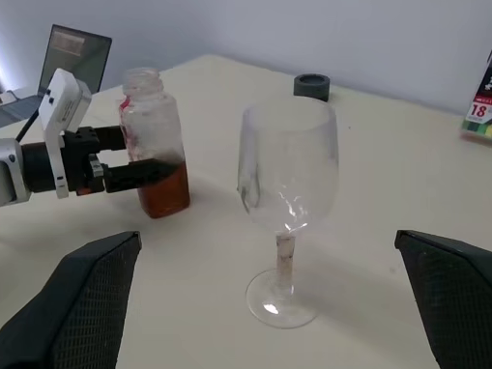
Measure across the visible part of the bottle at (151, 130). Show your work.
Real size ≈ 15.6 cm
Edge pixels: (140, 69), (167, 215)
Apparent size = √((167 − 140)² + (215 − 69)²) = 148 px
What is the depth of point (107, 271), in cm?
7.9
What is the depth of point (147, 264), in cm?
37.1
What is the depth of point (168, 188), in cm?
40.9
